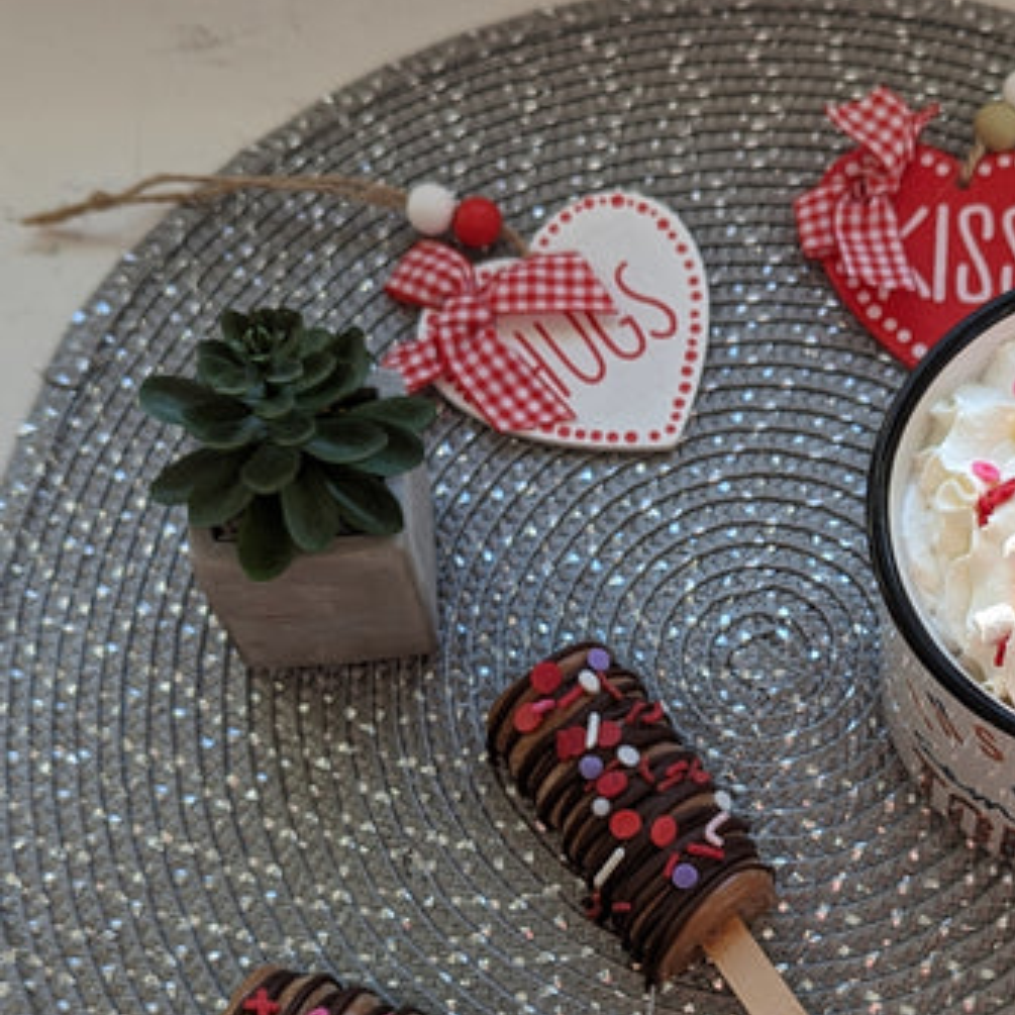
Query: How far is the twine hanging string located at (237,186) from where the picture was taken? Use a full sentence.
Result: The twine hanging string located at (237,186) has a depth from the camera of 765mm.
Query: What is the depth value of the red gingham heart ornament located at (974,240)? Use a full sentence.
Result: By my estimate, the red gingham heart ornament located at (974,240) is 767mm from the camera.
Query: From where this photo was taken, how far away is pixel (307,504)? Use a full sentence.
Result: The range from the camera to pixel (307,504) is 671mm.
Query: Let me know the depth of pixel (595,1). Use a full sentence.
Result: Seen from the camera, pixel (595,1) lies at a depth of 785mm.
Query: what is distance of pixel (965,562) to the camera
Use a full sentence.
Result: Pixel (965,562) has a depth from the camera of 651mm.
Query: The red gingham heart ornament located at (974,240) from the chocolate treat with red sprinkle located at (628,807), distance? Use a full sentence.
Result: distance from the red gingham heart ornament located at (974,240) to the chocolate treat with red sprinkle located at (628,807) is roughly 173mm
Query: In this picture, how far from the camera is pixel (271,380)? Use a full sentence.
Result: The distance between the lens and pixel (271,380) is 674mm.
